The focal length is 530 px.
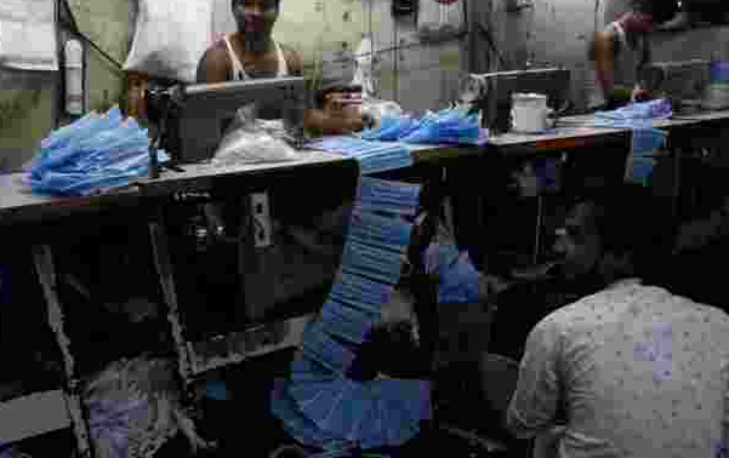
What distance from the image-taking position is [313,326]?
2.46 m

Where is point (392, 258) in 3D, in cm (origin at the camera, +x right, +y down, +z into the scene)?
(11, 14, 235)

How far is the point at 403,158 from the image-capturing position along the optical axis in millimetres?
2299

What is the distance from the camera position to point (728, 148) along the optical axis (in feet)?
14.8

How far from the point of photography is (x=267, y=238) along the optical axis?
7.65 feet

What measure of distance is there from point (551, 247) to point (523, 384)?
2448mm

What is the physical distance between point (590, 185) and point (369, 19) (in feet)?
9.65

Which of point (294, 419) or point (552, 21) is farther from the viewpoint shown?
point (552, 21)

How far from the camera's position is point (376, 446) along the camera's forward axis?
2503mm

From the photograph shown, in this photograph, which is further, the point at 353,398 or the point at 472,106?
the point at 472,106

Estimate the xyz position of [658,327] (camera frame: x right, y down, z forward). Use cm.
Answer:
(88, 30, 167)

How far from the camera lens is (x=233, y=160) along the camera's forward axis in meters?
2.23

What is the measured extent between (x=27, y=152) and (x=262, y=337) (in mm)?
2855

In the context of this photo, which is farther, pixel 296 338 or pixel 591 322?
pixel 296 338

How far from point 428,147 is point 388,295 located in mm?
698

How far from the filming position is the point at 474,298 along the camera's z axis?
2.87 m

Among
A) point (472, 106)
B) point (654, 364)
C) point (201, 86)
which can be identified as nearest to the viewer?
point (654, 364)

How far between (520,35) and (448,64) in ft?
2.82

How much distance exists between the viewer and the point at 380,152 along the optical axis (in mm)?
2313

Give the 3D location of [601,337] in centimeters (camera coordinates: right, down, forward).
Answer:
(71, 34, 167)

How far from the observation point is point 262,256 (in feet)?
8.39

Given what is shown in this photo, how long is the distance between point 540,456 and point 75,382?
1.85 metres

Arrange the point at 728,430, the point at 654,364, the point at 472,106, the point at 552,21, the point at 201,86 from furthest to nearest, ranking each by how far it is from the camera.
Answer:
1. the point at 552,21
2. the point at 472,106
3. the point at 201,86
4. the point at 728,430
5. the point at 654,364
